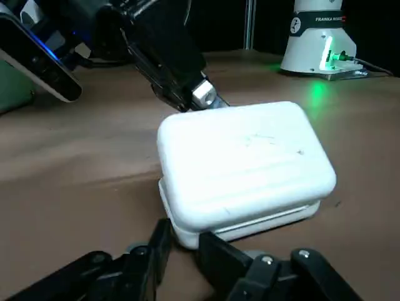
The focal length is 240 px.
- Determine how far the end effector tips are from the box at (244, 167).
(1) 4in (2) 2in (3) 3in
- 2
